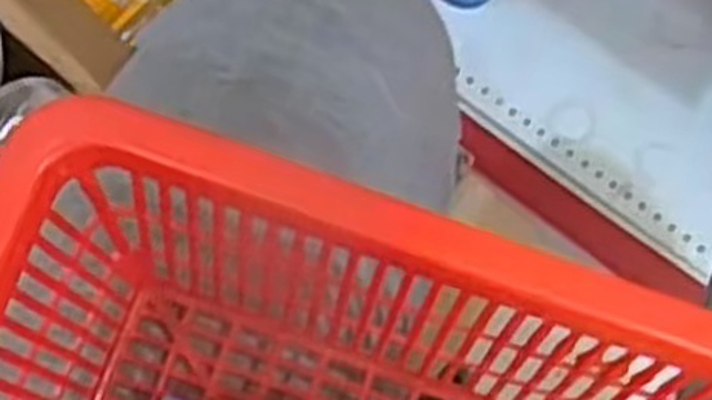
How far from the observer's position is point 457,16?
0.844m

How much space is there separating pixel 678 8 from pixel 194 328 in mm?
629

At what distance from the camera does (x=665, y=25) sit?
860mm

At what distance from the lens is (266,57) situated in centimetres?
35.6

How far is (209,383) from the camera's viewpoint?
0.323 metres

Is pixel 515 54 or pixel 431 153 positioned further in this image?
pixel 515 54

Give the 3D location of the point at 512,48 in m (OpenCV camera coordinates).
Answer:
(0.114, -0.110, 0.846)

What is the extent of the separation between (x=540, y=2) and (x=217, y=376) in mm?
595

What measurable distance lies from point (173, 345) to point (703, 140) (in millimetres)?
588

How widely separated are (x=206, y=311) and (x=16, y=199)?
0.295ft

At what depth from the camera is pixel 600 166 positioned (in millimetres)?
820

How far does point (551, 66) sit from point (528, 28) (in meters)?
0.034

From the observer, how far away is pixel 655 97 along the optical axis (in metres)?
0.841

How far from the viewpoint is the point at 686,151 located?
82.3cm

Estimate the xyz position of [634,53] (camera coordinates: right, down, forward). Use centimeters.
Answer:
(20.5, -10.8, 85.4)

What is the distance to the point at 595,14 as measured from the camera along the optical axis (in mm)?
860

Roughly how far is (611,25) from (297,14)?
538mm

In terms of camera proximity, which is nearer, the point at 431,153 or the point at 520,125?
the point at 431,153

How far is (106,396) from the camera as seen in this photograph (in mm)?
322

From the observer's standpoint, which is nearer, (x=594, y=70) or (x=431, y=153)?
(x=431, y=153)

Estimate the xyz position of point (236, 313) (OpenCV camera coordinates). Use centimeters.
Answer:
(-3.4, 3.2, 33.0)
